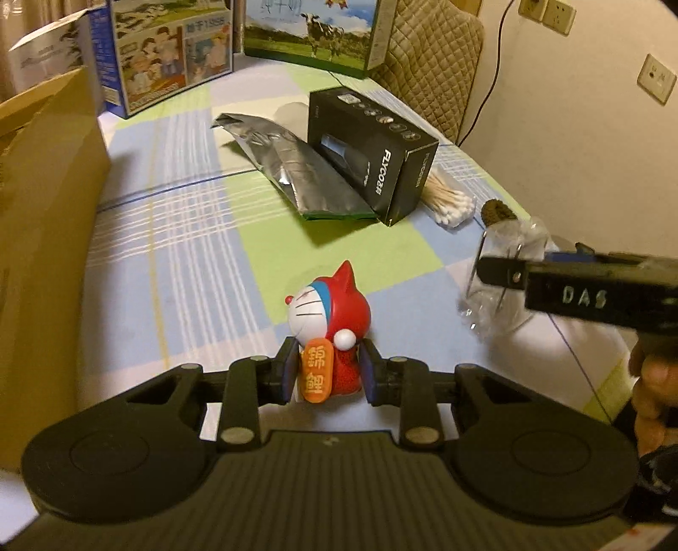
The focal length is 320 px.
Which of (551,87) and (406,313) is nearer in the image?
(406,313)

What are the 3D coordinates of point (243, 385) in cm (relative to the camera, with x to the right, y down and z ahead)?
(-2.5, 3.3, 8.3)

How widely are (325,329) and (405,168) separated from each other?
0.478 ft

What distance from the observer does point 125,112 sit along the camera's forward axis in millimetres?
349

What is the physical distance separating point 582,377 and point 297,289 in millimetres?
258

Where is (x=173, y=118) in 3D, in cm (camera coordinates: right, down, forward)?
(-21.8, -20.8, 36.4)

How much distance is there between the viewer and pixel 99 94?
13.56 inches

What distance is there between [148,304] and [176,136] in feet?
0.788

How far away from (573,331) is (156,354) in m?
0.342

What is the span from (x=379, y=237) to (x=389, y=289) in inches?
2.11

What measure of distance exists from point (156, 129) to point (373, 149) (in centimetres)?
29.6

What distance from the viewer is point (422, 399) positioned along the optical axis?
75 mm

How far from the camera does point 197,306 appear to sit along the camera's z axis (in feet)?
0.678

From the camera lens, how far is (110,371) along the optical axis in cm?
16.5

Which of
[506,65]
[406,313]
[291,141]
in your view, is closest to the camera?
[406,313]

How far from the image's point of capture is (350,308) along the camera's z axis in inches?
5.89

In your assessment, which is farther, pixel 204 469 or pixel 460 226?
pixel 460 226

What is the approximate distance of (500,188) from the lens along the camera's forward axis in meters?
0.347

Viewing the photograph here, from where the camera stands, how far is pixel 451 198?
0.281m

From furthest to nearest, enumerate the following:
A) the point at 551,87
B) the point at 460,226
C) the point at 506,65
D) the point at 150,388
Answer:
the point at 506,65, the point at 551,87, the point at 460,226, the point at 150,388

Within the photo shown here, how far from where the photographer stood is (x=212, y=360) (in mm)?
184

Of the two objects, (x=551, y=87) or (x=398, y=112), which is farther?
(x=551, y=87)

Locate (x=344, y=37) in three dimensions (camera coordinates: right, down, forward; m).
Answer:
(0.023, -0.405, 0.449)
